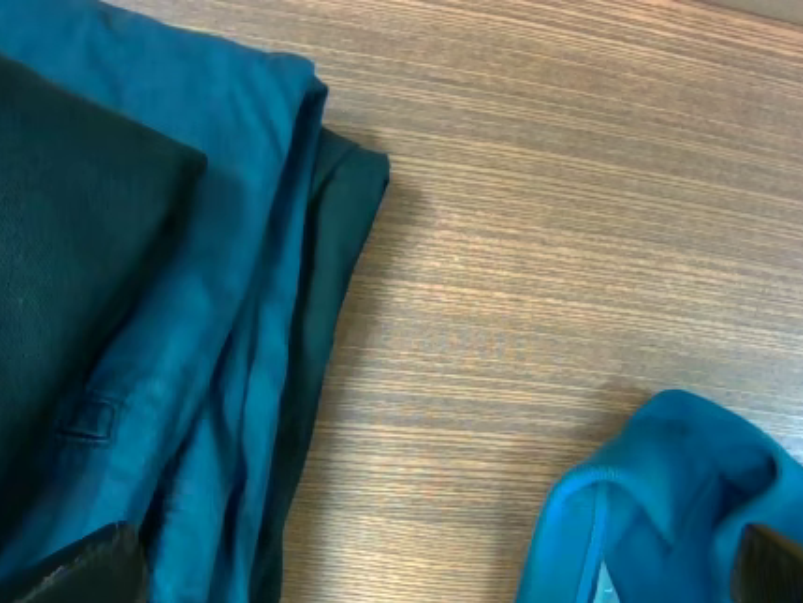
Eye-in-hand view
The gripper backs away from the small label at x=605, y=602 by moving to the left.
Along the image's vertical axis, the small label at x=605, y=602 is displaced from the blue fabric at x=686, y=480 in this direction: down.
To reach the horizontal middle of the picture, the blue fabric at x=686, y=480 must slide left.
